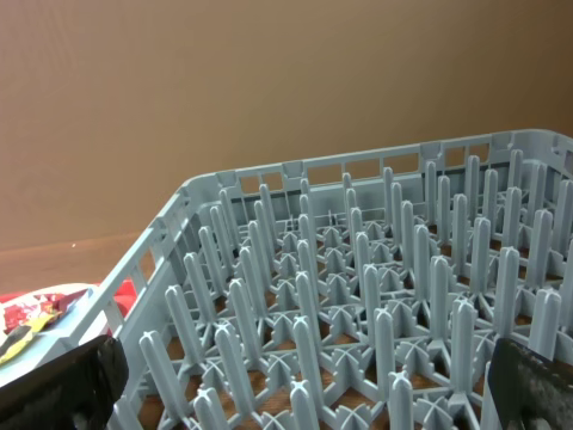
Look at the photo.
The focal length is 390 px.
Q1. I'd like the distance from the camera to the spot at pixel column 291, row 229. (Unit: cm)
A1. The spot at pixel column 291, row 229 sits 53.2 cm from the camera.

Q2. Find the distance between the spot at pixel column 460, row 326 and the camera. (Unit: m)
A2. In this image, the depth of the spot at pixel column 460, row 326 is roughly 0.245 m.

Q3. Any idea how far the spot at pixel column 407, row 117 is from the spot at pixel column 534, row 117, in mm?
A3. The estimated distance from the spot at pixel column 534, row 117 to the spot at pixel column 407, row 117 is 191 mm.

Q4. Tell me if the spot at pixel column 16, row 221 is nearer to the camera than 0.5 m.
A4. no

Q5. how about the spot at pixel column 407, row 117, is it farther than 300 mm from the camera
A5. yes

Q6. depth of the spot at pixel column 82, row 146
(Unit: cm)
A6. In camera coordinates, the spot at pixel column 82, row 146 has a depth of 60.5 cm.

